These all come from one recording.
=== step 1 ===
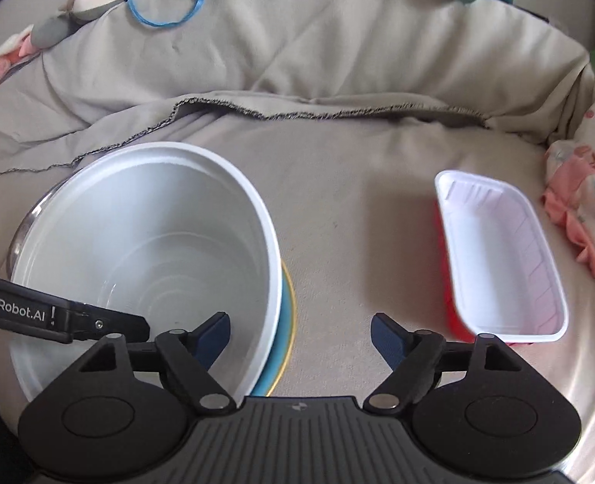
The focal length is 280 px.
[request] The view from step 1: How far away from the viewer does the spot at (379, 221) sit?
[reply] 26.5 cm
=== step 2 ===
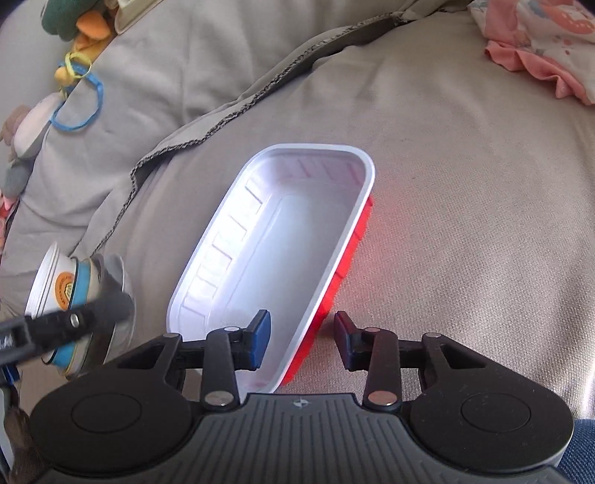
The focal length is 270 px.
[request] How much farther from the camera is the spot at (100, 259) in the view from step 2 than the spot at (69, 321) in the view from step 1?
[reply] 16.7 cm
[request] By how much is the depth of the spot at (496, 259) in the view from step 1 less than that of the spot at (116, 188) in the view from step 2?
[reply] 27.5 cm
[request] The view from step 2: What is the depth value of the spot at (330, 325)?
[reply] 16.4 cm
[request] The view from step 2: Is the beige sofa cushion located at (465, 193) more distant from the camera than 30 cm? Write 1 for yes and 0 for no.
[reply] 0
